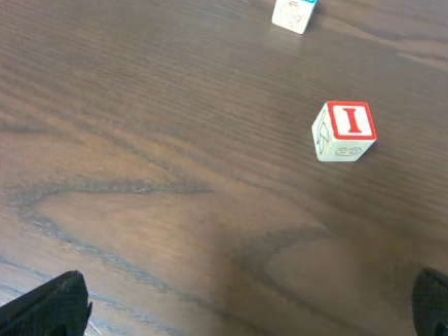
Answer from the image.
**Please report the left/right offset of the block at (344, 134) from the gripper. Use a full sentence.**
Compared with the fingertips, the block at (344, 134) sits off to the side by 0.062 metres right.

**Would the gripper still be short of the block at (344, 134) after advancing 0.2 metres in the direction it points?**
Nope.

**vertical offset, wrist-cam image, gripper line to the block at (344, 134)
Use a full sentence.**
In the wrist camera image, the vertical offset of the block at (344, 134) from the gripper's pointing line is 0.007 metres up.

